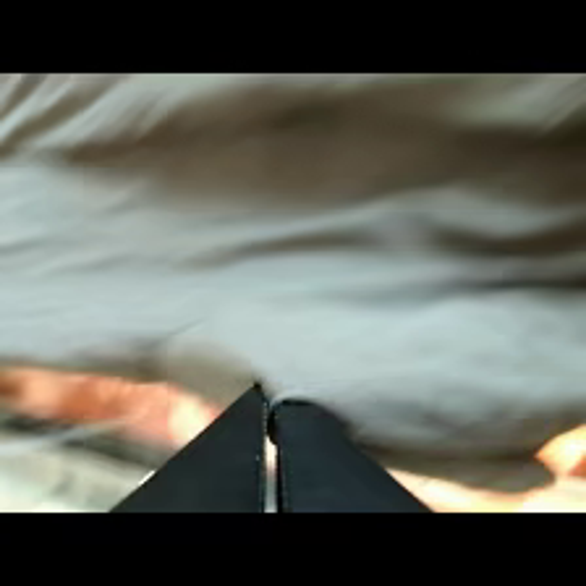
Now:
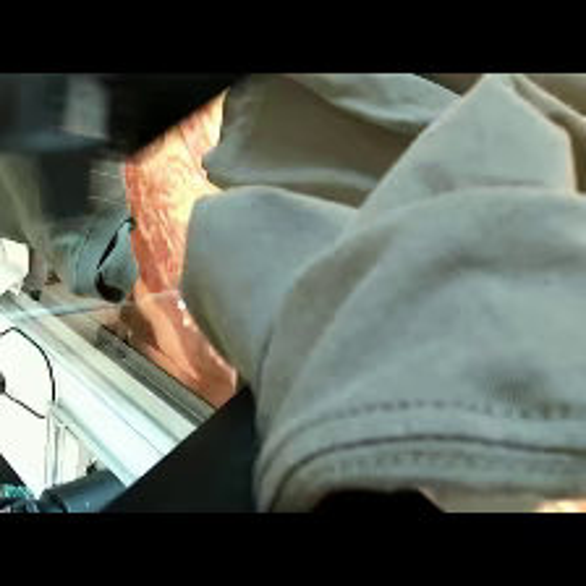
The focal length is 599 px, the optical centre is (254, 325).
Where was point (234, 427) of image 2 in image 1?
on the gripper
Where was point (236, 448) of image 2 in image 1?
on the gripper
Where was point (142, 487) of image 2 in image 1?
on the gripper
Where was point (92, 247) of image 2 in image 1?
out of view
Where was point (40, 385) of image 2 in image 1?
out of view
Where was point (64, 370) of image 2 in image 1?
out of view
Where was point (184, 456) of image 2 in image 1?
on the gripper
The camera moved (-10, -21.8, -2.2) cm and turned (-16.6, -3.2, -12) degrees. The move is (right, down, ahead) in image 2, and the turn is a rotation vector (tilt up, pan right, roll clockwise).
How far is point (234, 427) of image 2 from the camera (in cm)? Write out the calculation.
In image 1: it moves with the camera, so can't triangulate
Estimated depth ≈ 13.3 cm
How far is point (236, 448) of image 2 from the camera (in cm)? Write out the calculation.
In image 1: it moves with the camera, so can't triangulate
Estimated depth ≈ 12.3 cm
